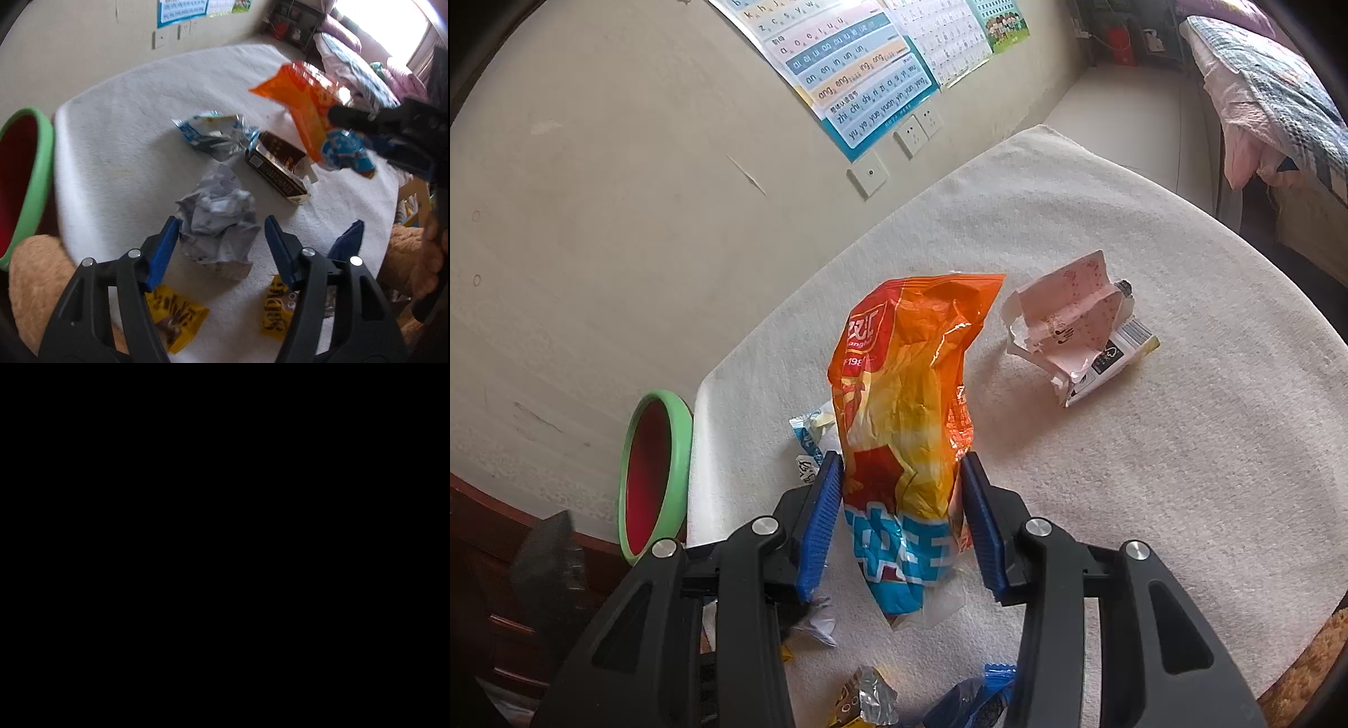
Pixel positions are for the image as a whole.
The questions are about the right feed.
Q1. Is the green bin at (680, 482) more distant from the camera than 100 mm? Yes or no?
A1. Yes.

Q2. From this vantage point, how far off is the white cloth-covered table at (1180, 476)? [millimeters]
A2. Approx. 134 mm.

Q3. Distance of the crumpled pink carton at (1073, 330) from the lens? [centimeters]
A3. Approx. 17.0 cm.

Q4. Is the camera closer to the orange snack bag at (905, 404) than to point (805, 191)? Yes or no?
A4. Yes.

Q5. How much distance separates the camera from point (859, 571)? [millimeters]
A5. Approx. 199 mm.

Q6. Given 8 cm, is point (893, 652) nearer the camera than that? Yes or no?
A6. No.

